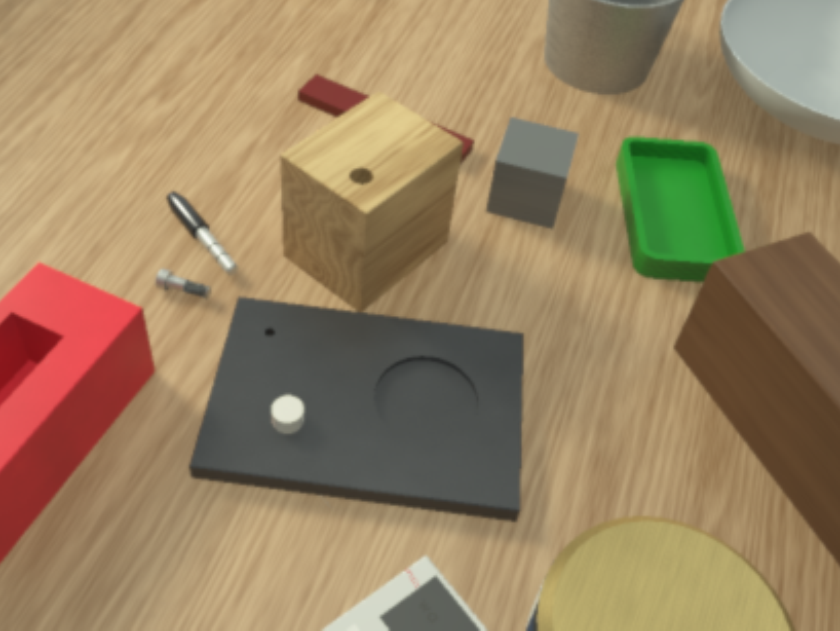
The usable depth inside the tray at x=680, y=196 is 1.0 cm.
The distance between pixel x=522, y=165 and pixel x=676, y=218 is 8.8 cm.
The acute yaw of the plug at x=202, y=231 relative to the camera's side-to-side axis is 52 degrees.
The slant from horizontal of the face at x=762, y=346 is 90 degrees.
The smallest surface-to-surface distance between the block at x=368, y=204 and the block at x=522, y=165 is 2.9 cm.
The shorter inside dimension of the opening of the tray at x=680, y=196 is 4.3 cm.
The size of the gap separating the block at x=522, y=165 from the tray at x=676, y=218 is 2.8 cm.
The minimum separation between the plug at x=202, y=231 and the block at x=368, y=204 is 2.3 cm.
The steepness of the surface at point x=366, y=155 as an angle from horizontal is 0 degrees.
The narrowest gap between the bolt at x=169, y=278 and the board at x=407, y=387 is 1.4 cm.
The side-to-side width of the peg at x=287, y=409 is 1.2 cm.
